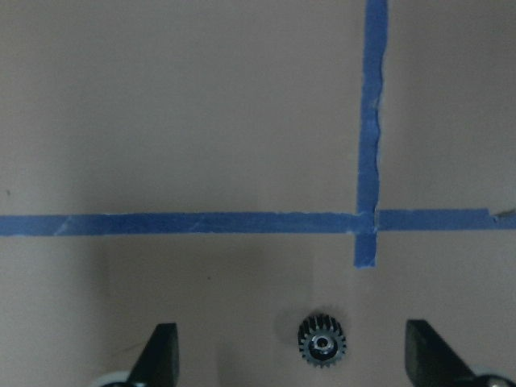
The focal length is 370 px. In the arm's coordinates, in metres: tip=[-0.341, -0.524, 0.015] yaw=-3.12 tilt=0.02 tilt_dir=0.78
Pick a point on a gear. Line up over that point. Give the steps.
Gear: pixel (322, 342)
Spot straight below the gripper: (287, 310)
Offset right in the image ~ 0.016 m
Offset up in the image ~ -0.013 m
Image right, in the arm's axes = (cos(yaw), sin(yaw)) = (cos(-3.12), sin(-3.12)) = (-1.000, -0.022)
Image up, in the arm's axes = (-sin(yaw), cos(yaw)) = (0.022, -1.000)
Move = offset right * image right + offset up * image up = 0.016 * (-1.000, -0.022) + (-0.013) * (0.022, -1.000) = (-0.016, 0.013) m
Target = tip + move = (-0.341, -0.524) + (-0.016, 0.013) = (-0.357, -0.511) m
Distance to move = sqrt((-0.016)**2 + 0.013**2) = 0.021 m
Lined up before the move (within 0.02 m)? 0.021 >= 0.02, so no
